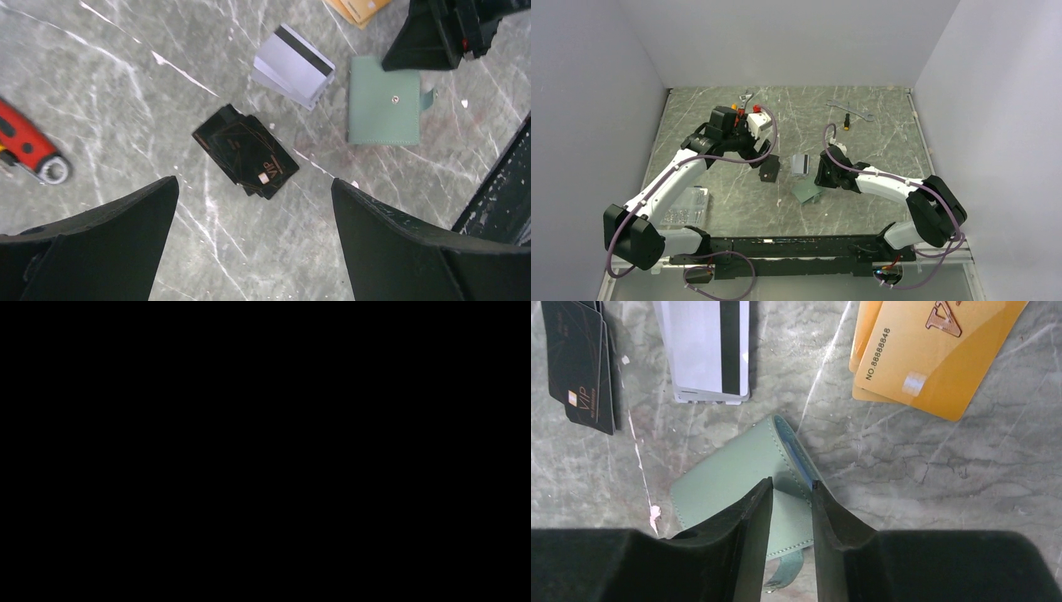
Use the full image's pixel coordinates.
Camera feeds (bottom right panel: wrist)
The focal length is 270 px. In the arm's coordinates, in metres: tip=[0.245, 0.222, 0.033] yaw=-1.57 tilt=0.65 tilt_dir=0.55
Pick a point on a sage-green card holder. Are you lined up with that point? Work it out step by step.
Sage-green card holder: at (725, 479)
Where the gripper would land if lowered vertically: (791, 483)
Error right in the image ≈ -0.047 m
Error up in the image ≈ -0.008 m
Image right, in the arm's axes = (cos(yaw), sin(yaw)) = (cos(-1.57), sin(-1.57)) = (0.001, -1.000)
Image up, in the arm's axes = (-sin(yaw), cos(yaw)) = (1.000, 0.001)
Move = error right · image right + error up · image up = -0.047 · (0.001, -1.000) + (-0.008) · (1.000, 0.001) = (-0.008, 0.047) m
Target = tip + move = (0.245, 0.222) + (-0.008, 0.047) = (0.237, 0.269) m
Length of the move = √((-0.008)² + 0.047²) = 0.048 m
Lined up (within 0.02 m)? 0.048 ≥ 0.02, so no
